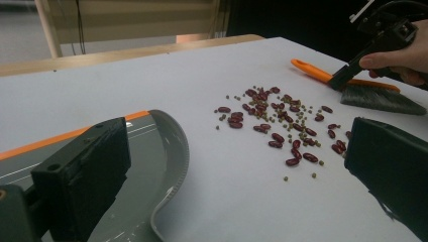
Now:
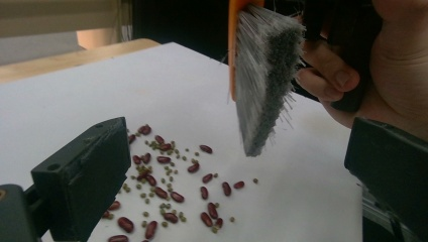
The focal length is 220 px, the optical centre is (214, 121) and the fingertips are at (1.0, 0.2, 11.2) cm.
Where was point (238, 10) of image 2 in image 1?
out of view
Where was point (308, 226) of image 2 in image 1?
out of view
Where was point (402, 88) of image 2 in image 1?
out of view
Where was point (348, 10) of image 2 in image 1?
out of view
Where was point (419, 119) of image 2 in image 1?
out of view
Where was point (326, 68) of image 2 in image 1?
out of view
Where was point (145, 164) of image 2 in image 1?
[282, 109]
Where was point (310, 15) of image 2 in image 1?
out of view
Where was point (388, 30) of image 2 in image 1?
out of view
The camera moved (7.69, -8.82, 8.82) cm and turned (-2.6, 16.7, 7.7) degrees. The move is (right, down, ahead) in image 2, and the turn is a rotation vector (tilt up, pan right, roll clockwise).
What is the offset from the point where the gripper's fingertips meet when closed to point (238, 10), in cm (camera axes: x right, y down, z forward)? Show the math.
In image 1: out of view, so can't triangulate
Depth by eye ≈ 14.5 cm
Right of the camera = (x - centre x) × depth / focal length = (238 - 214) × 14.5 / 220 = 1.6 cm
Down from the camera = (y - centre y) × depth / focal length = (10 - 121) × 14.5 / 220 = -7.3 cm
From the fingertips = (right, down, depth) - fingertips = (1.6, -7.3, 14.5) - (1.0, 0.2, 11.2) = (0.6, -7.5, 3.3) cm
Is that point where the fingertips would close? no
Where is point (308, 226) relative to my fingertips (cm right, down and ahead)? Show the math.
In image 1: out of view, so can't triangulate
Depth by eye ≈ 22.7 cm
Right of the camera ≈ 9.8 cm
Down from the camera ≈ 11.0 cm
From the fingertips = (right, down, depth) - fingertips = (9.8, 11.0, 22.7) - (1.0, 0.2, 11.2) = (8.8, 10.8, 11.5) cm
Is that point where the fingertips would close? no
